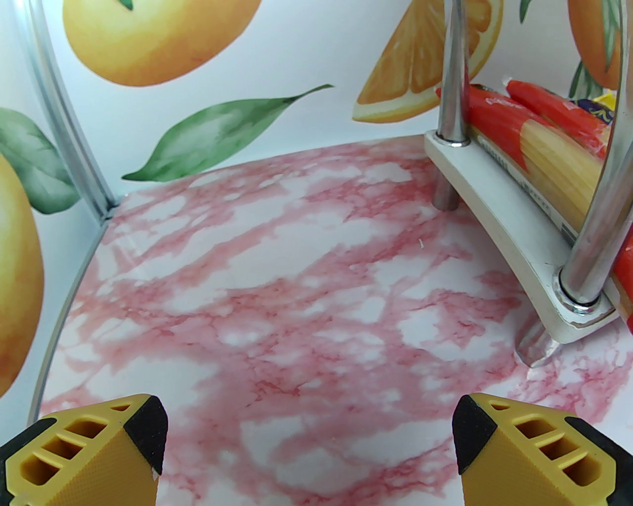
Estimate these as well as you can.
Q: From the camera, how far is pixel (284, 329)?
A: 8.5 inches
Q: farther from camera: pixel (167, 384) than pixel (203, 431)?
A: yes
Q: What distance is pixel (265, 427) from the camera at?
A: 6.6 inches
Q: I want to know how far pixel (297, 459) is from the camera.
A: 6.0 inches
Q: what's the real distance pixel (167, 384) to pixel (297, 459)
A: 4.0 inches
